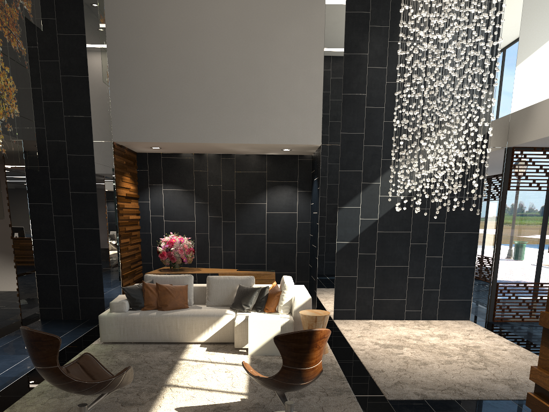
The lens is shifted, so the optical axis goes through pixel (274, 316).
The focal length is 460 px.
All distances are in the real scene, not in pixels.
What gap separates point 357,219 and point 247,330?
9.38 ft

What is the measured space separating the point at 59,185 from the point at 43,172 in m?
0.29

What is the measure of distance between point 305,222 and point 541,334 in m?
4.36

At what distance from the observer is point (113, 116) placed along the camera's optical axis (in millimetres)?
7011

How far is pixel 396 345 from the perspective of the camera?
6.30 m

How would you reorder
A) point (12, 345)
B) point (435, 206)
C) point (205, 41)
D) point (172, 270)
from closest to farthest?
point (12, 345), point (205, 41), point (435, 206), point (172, 270)

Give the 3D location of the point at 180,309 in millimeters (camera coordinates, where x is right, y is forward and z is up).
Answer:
(-1310, 6473, 110)

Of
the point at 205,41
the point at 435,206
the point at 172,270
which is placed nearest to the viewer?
the point at 205,41

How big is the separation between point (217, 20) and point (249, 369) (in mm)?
5641

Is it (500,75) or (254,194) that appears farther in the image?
(254,194)

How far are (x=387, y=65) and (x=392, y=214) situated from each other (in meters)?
2.21

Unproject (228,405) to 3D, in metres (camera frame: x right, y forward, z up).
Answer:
(-0.42, 4.27, -0.82)

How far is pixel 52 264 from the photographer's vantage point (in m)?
7.47

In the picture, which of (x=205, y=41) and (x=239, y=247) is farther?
(x=239, y=247)

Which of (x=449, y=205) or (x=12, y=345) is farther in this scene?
(x=449, y=205)

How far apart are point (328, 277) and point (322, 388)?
3.27 meters

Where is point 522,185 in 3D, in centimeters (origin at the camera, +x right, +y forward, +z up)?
(397, 741, 210)

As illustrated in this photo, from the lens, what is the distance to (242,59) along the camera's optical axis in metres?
6.89

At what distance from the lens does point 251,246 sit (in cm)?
878

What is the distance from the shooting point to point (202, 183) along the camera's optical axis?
8.50 meters

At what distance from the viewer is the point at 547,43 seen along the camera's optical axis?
6959 millimetres

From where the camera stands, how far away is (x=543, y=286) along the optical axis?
7.67m

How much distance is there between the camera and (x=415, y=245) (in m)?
7.57
